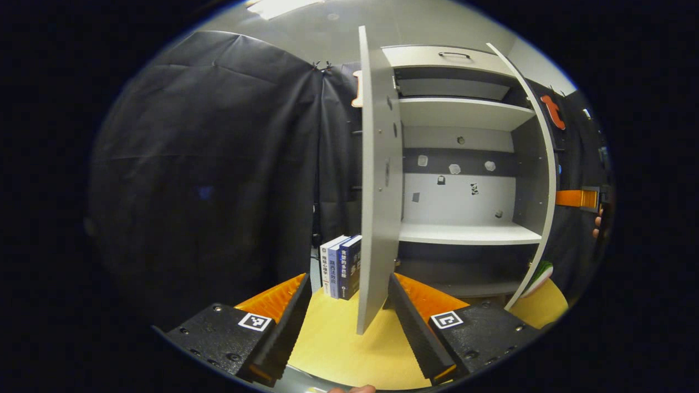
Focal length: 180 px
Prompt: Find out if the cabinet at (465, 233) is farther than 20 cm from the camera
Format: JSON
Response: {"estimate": true}

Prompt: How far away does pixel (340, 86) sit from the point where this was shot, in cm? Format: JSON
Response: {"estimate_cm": 84.1}

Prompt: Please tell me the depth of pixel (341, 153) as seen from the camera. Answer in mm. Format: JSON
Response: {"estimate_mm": 851}

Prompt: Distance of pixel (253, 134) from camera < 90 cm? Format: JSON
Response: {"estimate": true}

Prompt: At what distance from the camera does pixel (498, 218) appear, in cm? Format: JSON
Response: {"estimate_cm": 54.9}

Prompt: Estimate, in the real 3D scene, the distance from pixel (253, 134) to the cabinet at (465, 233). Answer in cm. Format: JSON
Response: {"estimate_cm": 81.5}

